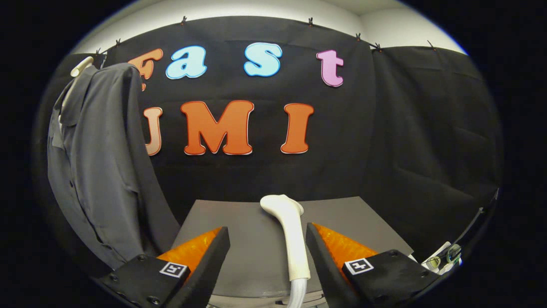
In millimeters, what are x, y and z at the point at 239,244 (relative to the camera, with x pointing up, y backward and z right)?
(-224, -298, -73)

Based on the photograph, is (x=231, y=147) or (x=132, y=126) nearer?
(x=132, y=126)

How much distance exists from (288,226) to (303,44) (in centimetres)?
106.9

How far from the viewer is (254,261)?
0.838ft

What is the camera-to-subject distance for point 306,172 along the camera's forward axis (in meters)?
1.018

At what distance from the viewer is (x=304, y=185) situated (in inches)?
41.02

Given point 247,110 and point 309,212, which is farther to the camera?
point 247,110

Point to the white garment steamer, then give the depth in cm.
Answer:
[292, 235], 26.0 cm

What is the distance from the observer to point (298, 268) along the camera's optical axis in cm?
18.9

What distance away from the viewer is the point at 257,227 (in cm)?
35.5

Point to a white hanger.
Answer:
[81,66]

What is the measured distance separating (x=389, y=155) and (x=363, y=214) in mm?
728

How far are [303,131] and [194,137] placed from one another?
0.607 metres

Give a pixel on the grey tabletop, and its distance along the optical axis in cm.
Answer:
(244,226), 35.5 cm

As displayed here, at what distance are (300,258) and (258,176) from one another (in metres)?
0.734

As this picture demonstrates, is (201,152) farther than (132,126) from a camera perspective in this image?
Yes

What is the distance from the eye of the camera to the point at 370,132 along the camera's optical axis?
1.037m

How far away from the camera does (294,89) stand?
0.854 m

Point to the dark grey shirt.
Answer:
(99,161)

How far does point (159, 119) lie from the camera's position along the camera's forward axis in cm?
69.1

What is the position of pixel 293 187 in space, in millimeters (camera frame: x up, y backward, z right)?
(-242, -1020, 129)
